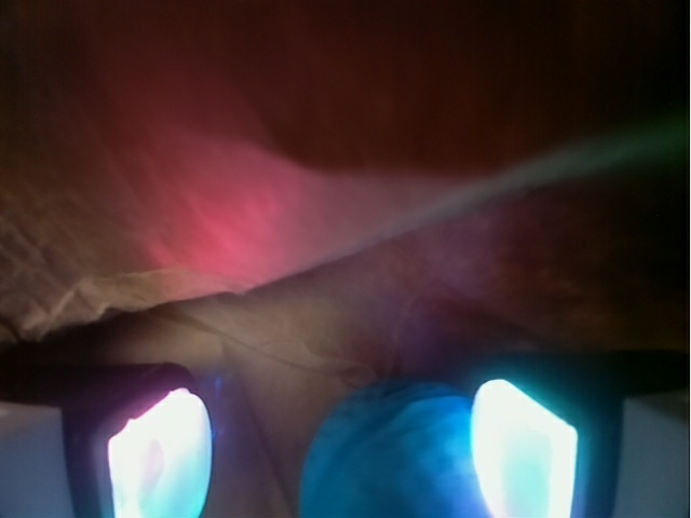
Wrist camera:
What depth does the camera see pixel 686,287 at? No need to be exact. Tell me briefly. -> Roughly 93mm from the viewpoint.
